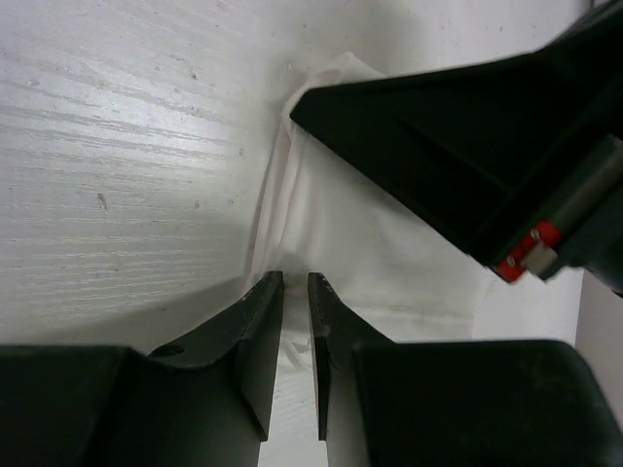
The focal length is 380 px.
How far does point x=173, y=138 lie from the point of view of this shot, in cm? Depth: 12.3 cm.
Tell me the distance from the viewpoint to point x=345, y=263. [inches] It's roughly 7.1 in from the lens.
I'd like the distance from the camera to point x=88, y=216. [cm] 10.9 cm or so.
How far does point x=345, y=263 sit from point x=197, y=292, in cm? roughly 7.4 cm
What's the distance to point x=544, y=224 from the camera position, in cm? Approximately 11.0 cm.
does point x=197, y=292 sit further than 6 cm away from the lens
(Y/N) Y
